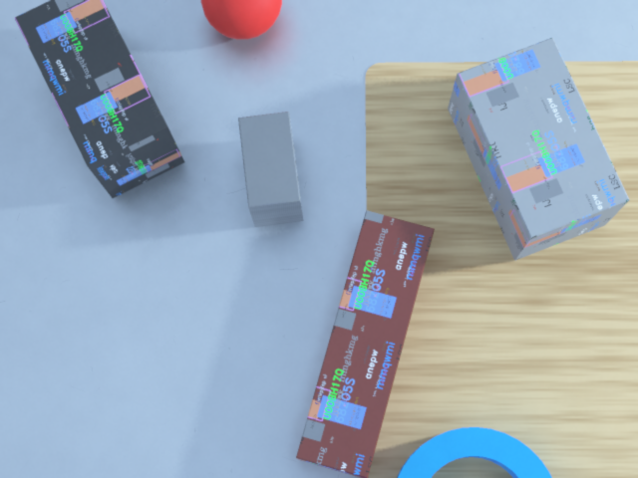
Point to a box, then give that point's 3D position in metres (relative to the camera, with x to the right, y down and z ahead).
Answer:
[100,93], at (-0.150, -0.100, 0.769)

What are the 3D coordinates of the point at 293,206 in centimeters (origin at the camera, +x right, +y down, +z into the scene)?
(-1.8, -2.3, 78.9)

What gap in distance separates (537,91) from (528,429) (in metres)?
0.238

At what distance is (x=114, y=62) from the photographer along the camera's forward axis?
774 millimetres

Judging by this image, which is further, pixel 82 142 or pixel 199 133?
pixel 199 133

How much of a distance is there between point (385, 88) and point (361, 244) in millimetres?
138

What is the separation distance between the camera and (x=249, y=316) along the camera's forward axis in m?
0.819

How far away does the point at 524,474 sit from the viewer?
0.765 metres

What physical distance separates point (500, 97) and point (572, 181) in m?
0.076

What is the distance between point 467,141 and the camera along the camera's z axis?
0.828m

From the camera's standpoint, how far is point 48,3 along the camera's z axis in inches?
30.91

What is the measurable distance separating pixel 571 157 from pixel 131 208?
32.3 centimetres

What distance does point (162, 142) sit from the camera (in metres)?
0.786

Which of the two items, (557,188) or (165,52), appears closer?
(557,188)

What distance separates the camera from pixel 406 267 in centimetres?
78.5

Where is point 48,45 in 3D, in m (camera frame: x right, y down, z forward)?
(-0.188, -0.134, 0.778)

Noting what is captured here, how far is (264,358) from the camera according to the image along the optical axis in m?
0.812
